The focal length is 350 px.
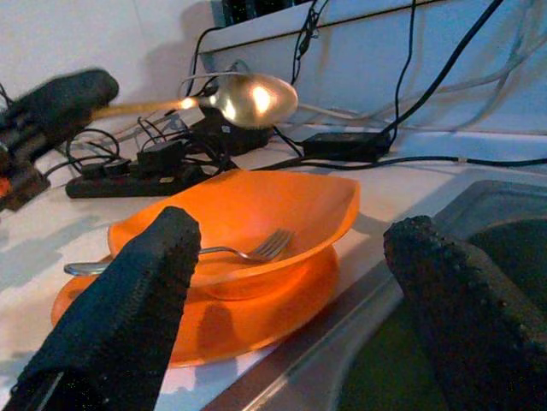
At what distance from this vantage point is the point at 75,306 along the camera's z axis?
0.063m

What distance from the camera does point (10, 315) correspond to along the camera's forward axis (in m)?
0.304

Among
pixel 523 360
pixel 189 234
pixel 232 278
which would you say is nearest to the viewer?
pixel 523 360

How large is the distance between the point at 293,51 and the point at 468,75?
0.984 ft

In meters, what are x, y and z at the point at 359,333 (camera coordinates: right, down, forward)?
(0.056, 0.087, 0.222)

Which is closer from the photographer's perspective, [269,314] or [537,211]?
[269,314]

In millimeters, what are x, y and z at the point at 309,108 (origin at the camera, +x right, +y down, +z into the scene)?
(65, -162, 611)

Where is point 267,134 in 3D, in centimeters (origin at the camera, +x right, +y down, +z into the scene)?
(-1.2, -12.9, 68.6)

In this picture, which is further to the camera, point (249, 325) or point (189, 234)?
point (249, 325)

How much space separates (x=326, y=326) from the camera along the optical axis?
229 mm

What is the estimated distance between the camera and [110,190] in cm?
55.8

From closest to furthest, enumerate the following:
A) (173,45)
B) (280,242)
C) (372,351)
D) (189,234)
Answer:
1. (189,234)
2. (372,351)
3. (280,242)
4. (173,45)

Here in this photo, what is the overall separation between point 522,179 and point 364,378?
31.4 centimetres

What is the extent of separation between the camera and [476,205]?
0.347 metres

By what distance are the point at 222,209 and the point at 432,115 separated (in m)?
0.316

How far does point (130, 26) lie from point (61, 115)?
0.558 meters

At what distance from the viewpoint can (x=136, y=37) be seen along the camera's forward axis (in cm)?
72.3

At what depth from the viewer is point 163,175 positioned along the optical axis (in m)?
0.530

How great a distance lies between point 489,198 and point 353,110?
0.260m

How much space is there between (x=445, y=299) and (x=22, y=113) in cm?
30.6

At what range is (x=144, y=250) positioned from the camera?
73 mm

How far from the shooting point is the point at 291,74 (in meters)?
0.627
